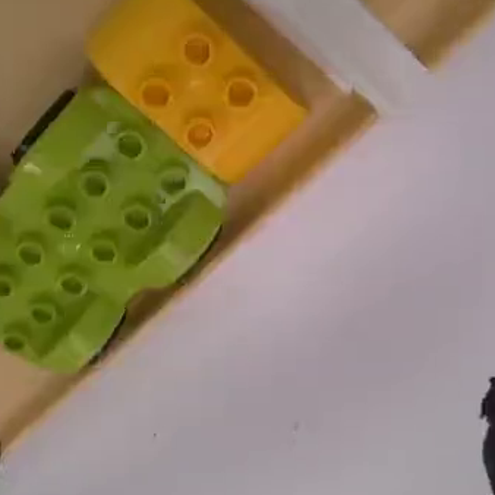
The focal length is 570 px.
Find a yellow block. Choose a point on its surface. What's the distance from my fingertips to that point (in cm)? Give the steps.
Where the fingertips would meet: pixel (239, 428), depth ≈ 9.5 cm
Yellow block: pixel (157, 47), depth ≈ 15.8 cm
Ahead = object depth − fingertip depth = 15.8 − 9.5 = 6.3 cm
Right of the fingertips ≈ -2.2 cm
Down from the fingertips ≈ -8.2 cm
Straight-line distance = √(ahead² + right² + down²) = √(6.3² + (-2.2)² + (-8.2)²) = 10.6 cm
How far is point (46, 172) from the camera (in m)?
0.164
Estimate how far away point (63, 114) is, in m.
0.163
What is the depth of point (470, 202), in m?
0.201
